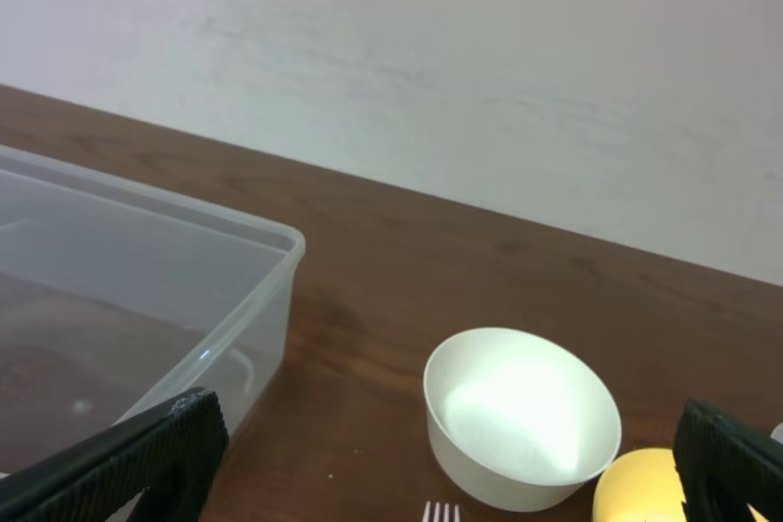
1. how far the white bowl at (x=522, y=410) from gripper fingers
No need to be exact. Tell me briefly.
Close to 25 centimeters.
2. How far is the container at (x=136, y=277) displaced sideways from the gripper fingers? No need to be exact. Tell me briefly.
I'd say 22 centimeters left.
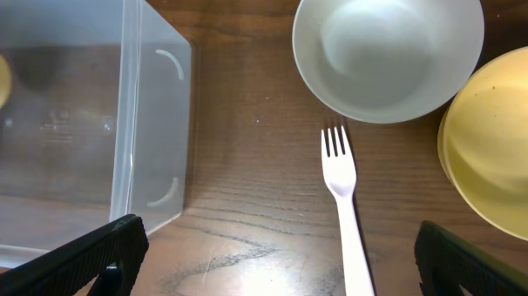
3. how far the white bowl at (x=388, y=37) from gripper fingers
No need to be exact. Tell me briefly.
Close to 20 centimeters.
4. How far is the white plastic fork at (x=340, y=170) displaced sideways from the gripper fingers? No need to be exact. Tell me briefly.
I'd say 5 centimeters right.
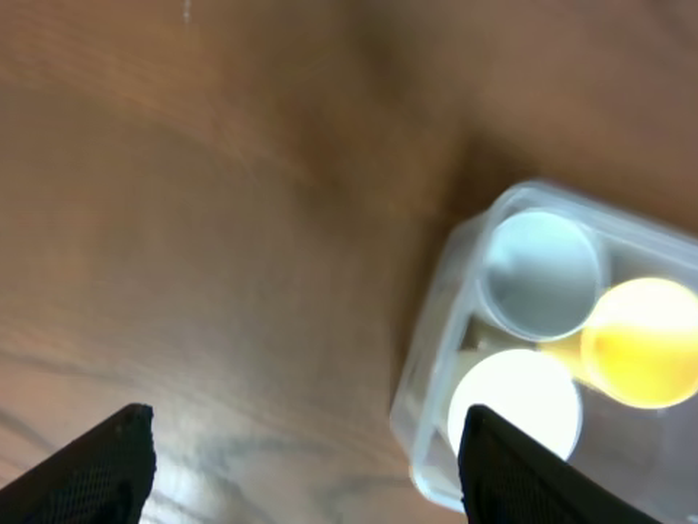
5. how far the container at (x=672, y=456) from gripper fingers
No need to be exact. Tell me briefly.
Close to 42 centimeters.
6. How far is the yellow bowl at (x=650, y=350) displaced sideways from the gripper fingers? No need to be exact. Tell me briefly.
I'd say 22 centimeters right.
